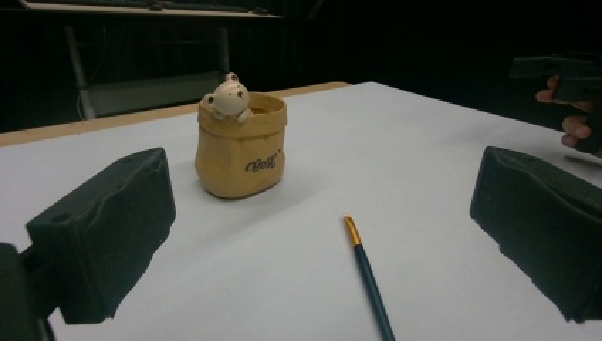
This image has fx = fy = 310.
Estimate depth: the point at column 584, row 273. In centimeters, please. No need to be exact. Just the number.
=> 6
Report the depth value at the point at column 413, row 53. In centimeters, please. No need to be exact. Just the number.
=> 116
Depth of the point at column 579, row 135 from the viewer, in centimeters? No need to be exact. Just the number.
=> 36
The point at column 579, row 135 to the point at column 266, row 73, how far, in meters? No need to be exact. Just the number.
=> 2.44
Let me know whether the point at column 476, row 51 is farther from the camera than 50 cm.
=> Yes
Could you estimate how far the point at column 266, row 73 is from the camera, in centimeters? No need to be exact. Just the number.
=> 259
